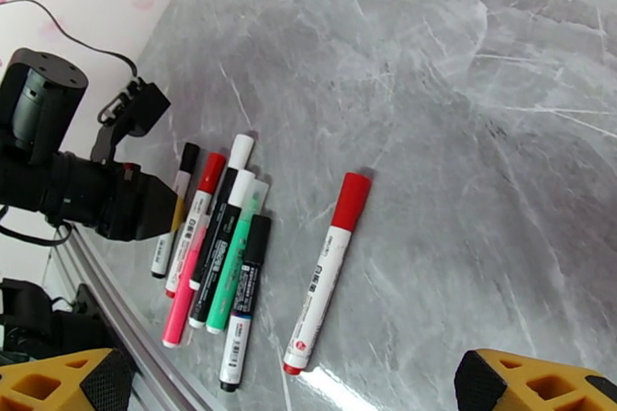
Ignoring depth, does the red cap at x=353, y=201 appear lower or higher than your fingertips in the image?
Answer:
Higher.
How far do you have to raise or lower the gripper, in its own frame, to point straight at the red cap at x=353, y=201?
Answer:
0.043m down.
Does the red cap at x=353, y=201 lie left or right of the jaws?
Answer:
Right.
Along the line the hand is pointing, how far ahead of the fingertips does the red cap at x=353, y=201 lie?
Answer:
0.167m.
